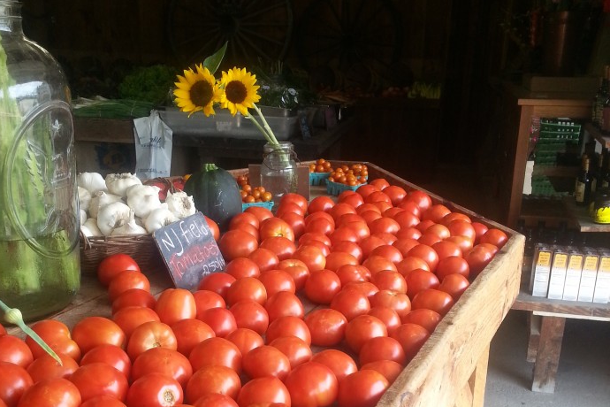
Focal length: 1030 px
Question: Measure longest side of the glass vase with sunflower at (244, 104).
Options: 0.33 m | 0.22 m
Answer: 0.33 m

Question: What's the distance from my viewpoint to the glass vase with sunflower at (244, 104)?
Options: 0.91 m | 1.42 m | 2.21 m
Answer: 2.21 m

